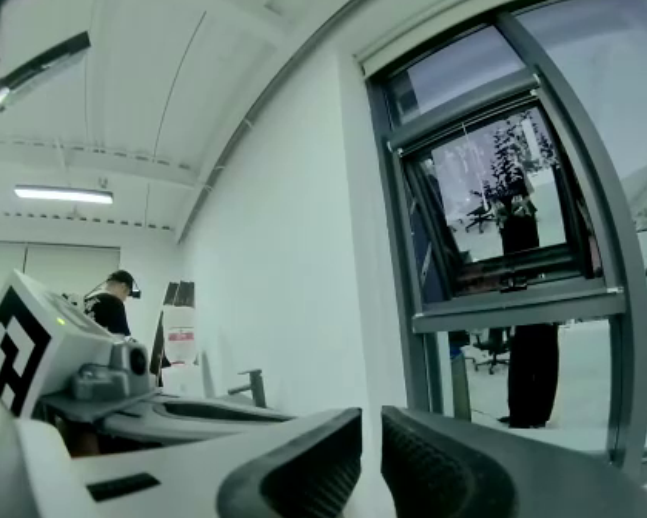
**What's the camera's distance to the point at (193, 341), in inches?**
I'd say 67.9 inches.

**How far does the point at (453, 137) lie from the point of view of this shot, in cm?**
Its depth is about 82.4 centimetres.

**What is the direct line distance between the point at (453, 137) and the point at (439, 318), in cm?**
They're about 73.9 centimetres apart.

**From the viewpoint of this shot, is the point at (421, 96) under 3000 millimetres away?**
Yep.

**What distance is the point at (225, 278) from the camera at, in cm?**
176.9 centimetres, roughly.

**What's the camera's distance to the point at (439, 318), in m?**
The camera is 0.769 metres from the point at (439, 318).

